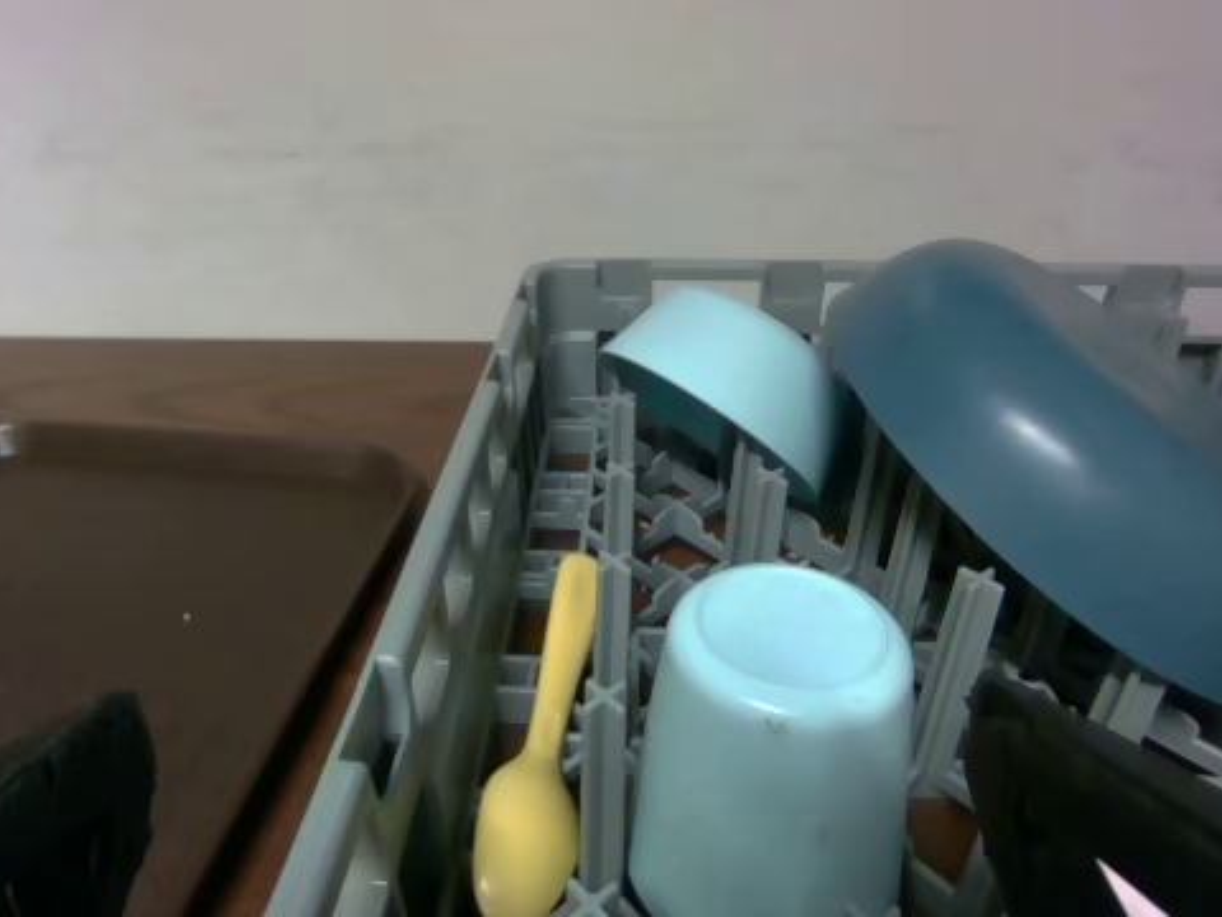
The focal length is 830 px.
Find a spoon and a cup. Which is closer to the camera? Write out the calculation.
Spoon: at (525, 849), depth ≈ 23.6 cm
Cup: at (780, 714), depth ≈ 17.6 cm
Compare the depths: 17.6 < 23.6
Answer: cup
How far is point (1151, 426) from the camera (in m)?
0.244
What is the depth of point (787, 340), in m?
0.341
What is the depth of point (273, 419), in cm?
52.8
